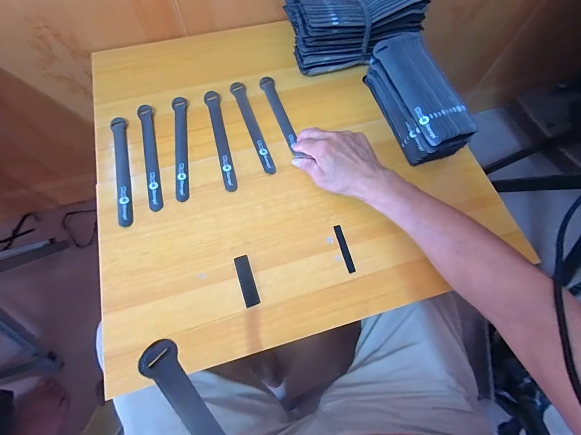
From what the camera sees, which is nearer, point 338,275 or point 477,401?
point 338,275

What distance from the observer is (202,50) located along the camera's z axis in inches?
21.51

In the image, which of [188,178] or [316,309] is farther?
[188,178]

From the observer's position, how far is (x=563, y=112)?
1.036m

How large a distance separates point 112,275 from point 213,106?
31.8 cm

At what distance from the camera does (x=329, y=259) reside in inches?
16.27

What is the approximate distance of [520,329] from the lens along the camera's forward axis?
305mm

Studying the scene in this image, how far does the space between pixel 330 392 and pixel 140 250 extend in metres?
0.359

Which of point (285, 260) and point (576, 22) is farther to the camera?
point (576, 22)

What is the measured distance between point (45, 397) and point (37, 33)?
860 mm

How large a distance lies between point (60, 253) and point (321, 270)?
48.58 inches

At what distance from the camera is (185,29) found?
569 millimetres

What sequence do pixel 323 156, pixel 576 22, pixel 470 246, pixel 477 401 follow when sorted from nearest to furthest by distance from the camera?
pixel 470 246 < pixel 323 156 < pixel 477 401 < pixel 576 22

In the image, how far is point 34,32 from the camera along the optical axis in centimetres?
51.0

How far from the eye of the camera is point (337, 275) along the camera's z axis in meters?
0.405

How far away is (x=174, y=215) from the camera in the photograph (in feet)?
1.435

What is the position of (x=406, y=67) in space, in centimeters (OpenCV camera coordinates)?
(18.2, -23.6, 45.7)

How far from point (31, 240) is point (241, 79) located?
93.1 centimetres

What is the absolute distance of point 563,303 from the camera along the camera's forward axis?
0.283m

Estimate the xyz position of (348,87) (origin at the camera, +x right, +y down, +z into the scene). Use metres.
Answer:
(0.108, -0.241, 0.540)

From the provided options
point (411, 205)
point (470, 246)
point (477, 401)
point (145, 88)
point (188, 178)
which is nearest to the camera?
point (470, 246)

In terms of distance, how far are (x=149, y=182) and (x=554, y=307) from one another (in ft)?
1.728

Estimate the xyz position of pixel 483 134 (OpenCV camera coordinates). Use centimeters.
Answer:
(75.2, -32.3, 113.7)
